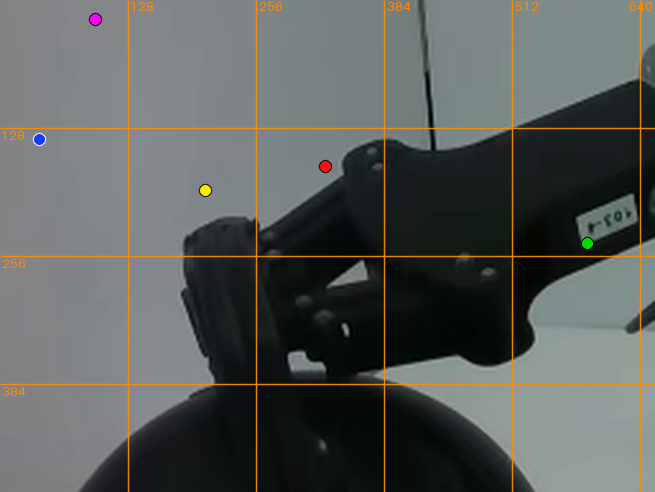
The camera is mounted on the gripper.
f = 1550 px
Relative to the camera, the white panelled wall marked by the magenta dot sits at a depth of 665 millimetres.
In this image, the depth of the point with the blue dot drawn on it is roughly 642 millimetres.
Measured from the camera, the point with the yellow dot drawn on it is 736 millimetres away.
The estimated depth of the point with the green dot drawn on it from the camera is 372 millimetres.
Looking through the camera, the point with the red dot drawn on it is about 822 millimetres away.
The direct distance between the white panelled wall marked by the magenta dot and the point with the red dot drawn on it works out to 192 millimetres.
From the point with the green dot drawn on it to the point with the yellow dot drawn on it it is 384 millimetres.
